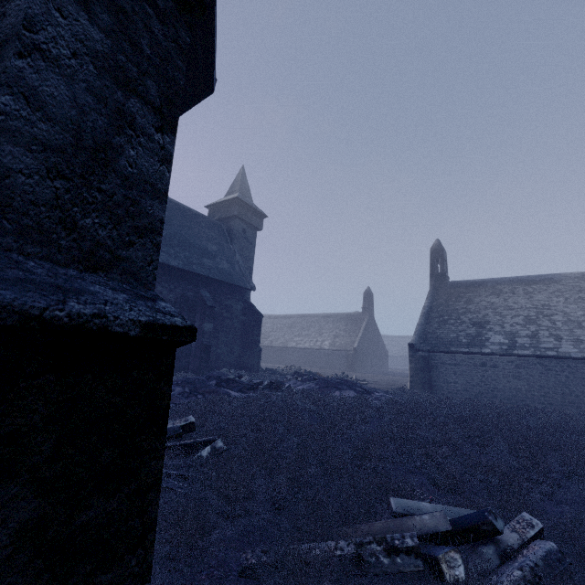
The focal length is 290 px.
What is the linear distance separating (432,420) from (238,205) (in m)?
23.3

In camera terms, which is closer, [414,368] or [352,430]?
[352,430]

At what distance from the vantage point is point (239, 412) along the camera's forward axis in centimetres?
817

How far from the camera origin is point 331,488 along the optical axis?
414 centimetres

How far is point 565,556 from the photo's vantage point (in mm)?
2641

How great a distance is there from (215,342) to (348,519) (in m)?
18.8

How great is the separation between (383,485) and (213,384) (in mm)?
10443

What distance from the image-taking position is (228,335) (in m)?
22.0

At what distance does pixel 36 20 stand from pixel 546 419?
14534mm

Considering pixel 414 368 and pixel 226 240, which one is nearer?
pixel 414 368

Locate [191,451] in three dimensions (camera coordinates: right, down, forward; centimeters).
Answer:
(-169, 266, 490)

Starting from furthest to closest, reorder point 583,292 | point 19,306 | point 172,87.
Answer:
point 583,292 → point 172,87 → point 19,306

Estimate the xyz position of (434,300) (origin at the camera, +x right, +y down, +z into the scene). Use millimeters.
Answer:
(11830, 647, 24344)

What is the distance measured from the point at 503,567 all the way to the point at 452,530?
0.46 m

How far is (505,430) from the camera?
7883 mm

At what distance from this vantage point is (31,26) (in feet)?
2.85

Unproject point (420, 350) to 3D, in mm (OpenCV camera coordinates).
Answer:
(8780, 3997, 20141)

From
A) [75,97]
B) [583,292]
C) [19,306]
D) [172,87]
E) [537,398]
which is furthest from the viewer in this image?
[583,292]

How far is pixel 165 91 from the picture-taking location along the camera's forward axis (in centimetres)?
139

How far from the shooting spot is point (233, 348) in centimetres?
2236

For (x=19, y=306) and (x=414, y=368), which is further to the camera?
(x=414, y=368)

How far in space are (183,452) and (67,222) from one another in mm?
5139

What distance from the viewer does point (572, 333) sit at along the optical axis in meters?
16.9
